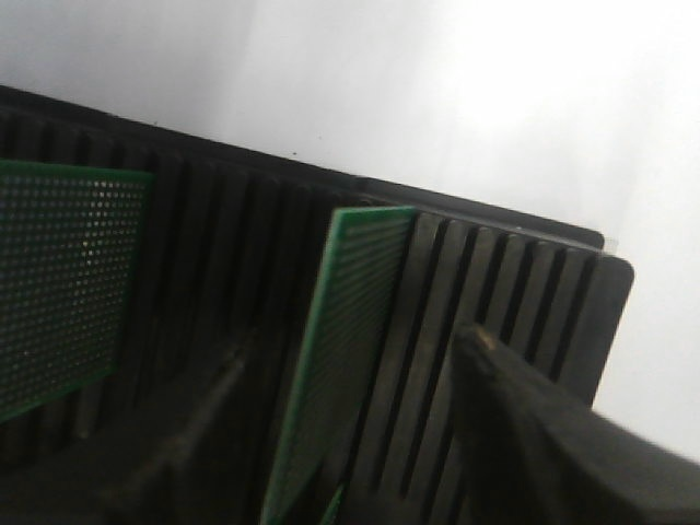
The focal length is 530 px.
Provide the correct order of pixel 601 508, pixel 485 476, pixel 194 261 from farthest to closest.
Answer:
pixel 194 261 → pixel 485 476 → pixel 601 508

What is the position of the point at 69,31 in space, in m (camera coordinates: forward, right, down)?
(0.182, -0.095, -0.070)

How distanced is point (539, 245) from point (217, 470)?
0.113 metres

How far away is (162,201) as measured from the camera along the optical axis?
0.505 feet

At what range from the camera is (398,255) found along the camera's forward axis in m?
0.154

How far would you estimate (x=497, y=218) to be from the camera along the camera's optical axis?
193 mm

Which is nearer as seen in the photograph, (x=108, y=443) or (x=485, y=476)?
(x=108, y=443)

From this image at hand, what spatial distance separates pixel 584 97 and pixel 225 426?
172 mm

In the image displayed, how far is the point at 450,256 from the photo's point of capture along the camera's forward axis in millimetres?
160

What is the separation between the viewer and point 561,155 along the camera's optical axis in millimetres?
198

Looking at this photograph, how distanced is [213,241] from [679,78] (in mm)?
178

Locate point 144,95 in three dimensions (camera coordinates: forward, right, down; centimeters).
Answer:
(18.5, -7.1, -4.9)

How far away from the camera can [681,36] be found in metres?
0.200

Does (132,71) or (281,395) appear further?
(132,71)

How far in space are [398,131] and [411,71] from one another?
0.022m

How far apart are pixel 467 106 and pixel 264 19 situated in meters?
0.078

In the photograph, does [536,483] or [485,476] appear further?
[485,476]

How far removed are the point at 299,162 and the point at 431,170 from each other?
0.157 ft

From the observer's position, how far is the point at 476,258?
0.161 meters

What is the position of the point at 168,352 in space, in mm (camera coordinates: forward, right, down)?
(159, -54, 34)

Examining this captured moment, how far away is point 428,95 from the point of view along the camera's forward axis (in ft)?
0.634

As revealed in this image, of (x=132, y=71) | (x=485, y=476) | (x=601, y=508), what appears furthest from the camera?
(x=132, y=71)

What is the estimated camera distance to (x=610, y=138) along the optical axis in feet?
0.653
